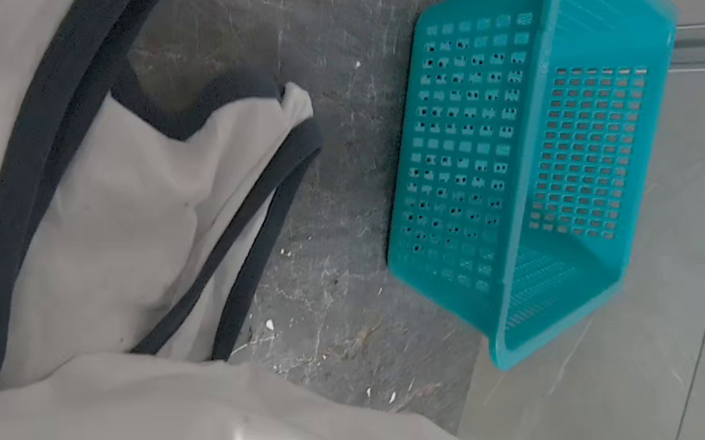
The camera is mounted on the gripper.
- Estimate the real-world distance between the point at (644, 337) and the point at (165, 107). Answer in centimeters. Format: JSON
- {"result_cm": 57.9}
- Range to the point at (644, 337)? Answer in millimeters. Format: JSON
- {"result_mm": 649}
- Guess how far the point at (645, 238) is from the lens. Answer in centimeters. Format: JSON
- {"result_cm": 66.2}
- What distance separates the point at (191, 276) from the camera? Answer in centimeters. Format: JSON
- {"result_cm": 27.0}
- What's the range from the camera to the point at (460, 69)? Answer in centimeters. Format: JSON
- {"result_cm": 38.7}
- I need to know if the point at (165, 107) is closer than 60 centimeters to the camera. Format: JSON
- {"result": true}
